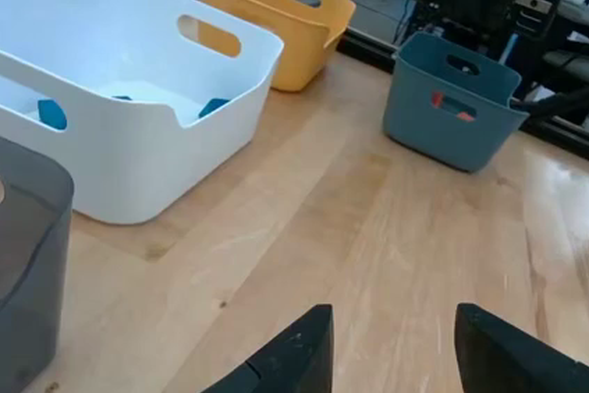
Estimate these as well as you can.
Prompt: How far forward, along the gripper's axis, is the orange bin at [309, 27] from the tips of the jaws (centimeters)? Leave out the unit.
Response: 38.2

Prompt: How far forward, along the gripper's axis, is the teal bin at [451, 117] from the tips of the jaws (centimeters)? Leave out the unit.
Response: 35.9

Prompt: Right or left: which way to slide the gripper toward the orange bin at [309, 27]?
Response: left

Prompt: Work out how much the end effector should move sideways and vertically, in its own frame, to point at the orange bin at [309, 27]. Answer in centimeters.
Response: left: 4.9, up: 11.1

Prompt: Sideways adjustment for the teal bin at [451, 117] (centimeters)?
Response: right: 8.8

